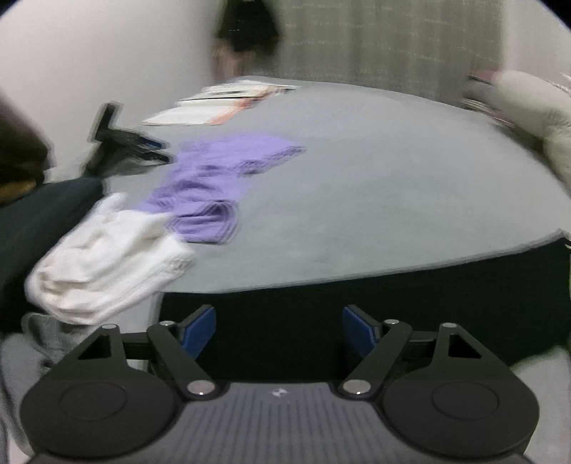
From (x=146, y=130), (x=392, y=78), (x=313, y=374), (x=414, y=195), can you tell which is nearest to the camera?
(x=313, y=374)

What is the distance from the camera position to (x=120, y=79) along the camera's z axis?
110.6cm

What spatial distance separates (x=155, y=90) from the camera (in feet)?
4.663

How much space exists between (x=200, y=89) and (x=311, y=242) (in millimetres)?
2170

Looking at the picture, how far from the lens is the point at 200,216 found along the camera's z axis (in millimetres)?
293

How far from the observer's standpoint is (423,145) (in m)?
0.492

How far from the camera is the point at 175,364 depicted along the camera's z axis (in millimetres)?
68

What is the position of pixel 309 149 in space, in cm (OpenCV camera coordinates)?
(5.4, -18.0, 46.2)

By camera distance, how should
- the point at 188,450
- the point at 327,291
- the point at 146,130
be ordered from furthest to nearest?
the point at 146,130 → the point at 327,291 → the point at 188,450

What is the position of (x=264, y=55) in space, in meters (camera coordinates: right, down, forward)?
(-0.143, -1.746, 1.943)

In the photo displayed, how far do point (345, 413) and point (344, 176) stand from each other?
369 mm

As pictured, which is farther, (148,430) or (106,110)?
(106,110)

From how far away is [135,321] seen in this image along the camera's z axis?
0.672 ft

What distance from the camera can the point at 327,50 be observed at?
174.7cm

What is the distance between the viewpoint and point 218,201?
292mm

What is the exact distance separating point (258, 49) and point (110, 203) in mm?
2335

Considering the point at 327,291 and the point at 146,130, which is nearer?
the point at 327,291

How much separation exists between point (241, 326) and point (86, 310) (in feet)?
0.486

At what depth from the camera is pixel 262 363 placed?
0.177 meters

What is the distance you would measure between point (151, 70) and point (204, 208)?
169.1 cm

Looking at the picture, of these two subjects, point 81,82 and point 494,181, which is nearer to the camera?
point 494,181

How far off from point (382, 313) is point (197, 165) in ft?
0.972

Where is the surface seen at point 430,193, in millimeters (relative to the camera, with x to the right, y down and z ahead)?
(220, -78, 337)
